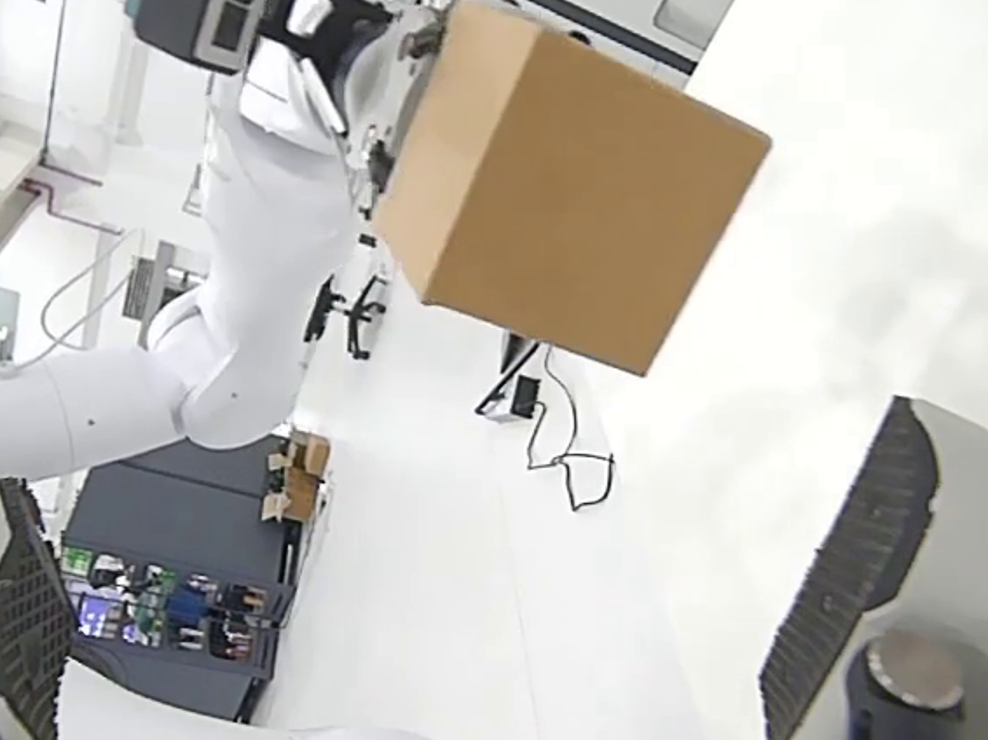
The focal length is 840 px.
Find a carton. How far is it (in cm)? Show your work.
Pixel: (566, 187)
Opposite edges: (475, 318), (614, 56)
Span in the image = √((614 − 475)² + (318 − 56)²) = 297 px
Real span ≈ 8.2 cm
Depth = focal length × real span ÷ span in the image = 840 × 8.2 ÷ 297 = 23.2 cm
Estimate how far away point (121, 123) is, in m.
6.14
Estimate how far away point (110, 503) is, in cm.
439.0
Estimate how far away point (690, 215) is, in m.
0.25
